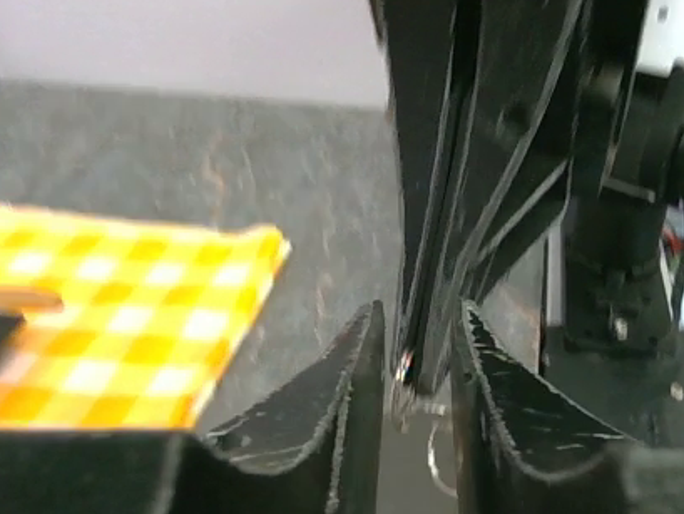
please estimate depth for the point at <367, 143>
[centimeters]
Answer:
approximately 65.4cm
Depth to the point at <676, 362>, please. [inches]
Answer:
approximately 15.1in
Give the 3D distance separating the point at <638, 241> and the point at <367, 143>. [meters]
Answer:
approximately 0.309m
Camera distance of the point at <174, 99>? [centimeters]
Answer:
approximately 76.2cm
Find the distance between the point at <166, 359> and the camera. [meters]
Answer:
approximately 0.416m
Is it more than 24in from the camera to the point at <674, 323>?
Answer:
nope
